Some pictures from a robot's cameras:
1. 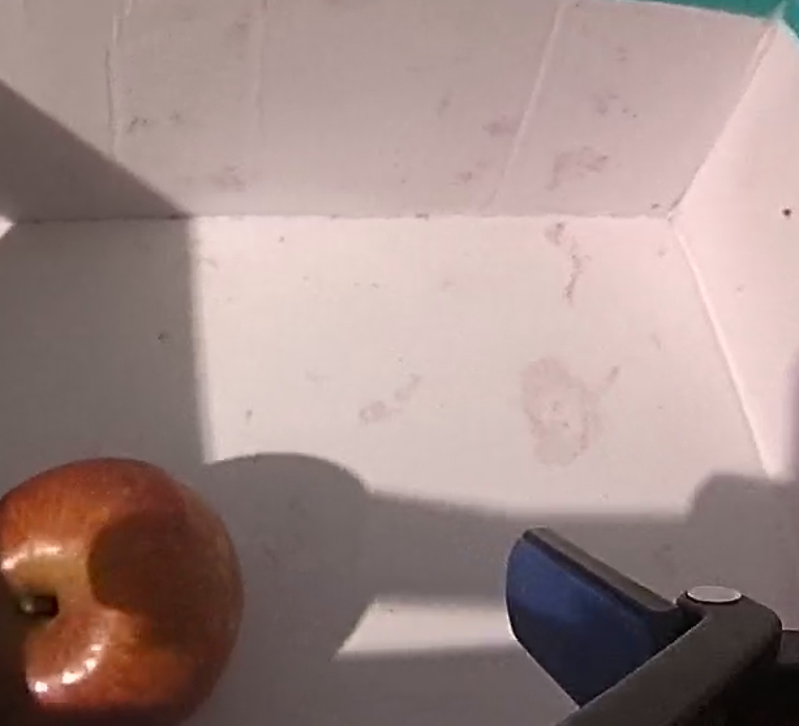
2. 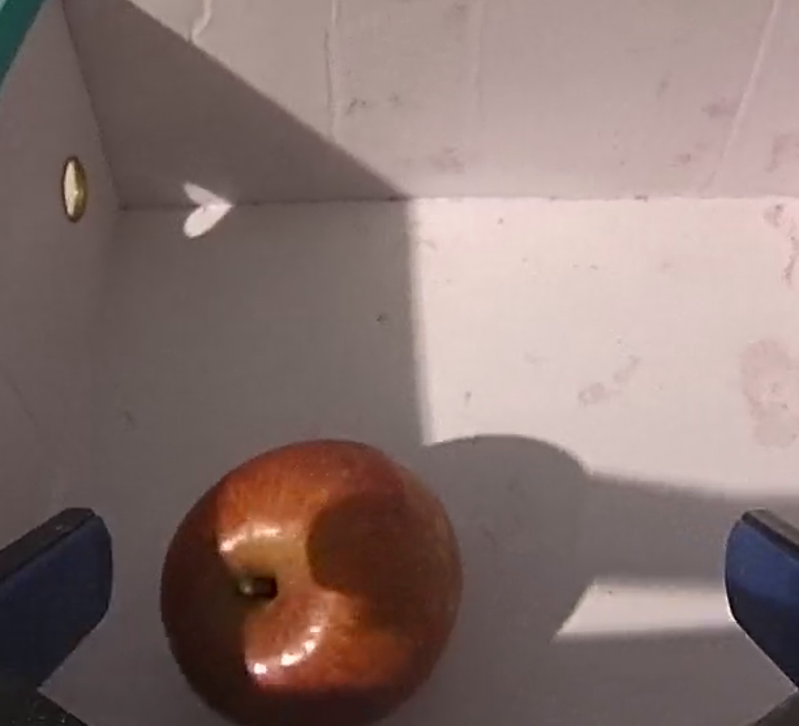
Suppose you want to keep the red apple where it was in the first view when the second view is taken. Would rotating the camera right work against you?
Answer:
no
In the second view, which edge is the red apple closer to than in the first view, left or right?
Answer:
right
